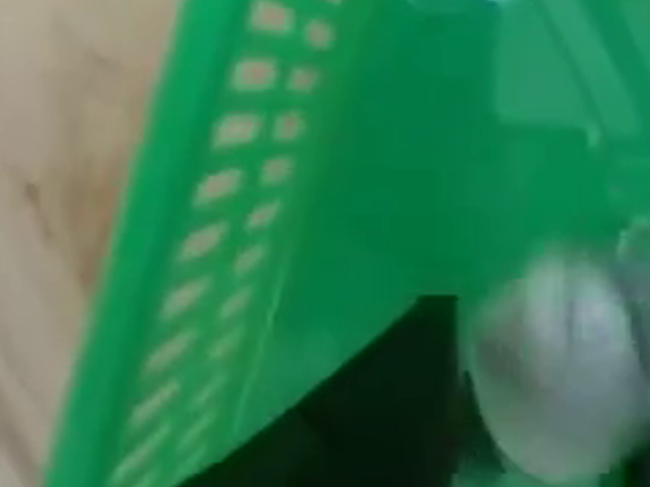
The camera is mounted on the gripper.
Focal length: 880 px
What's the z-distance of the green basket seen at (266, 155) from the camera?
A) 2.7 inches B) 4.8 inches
B) 4.8 inches
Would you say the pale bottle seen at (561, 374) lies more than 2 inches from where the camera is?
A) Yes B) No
A) Yes
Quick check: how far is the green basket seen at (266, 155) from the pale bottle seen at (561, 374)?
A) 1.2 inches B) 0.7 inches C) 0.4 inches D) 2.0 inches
D) 2.0 inches
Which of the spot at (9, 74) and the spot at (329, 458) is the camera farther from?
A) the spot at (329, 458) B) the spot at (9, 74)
B) the spot at (9, 74)
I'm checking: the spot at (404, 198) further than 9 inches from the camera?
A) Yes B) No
B) No
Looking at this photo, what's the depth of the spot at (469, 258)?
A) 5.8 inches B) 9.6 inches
A) 5.8 inches
